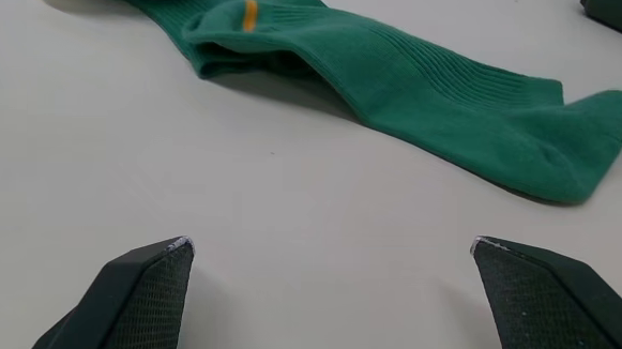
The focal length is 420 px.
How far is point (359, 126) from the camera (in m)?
0.182
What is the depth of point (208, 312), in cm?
10.7
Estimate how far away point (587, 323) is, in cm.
6.4
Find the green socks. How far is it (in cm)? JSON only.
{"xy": [387, 75], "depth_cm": 18.5}
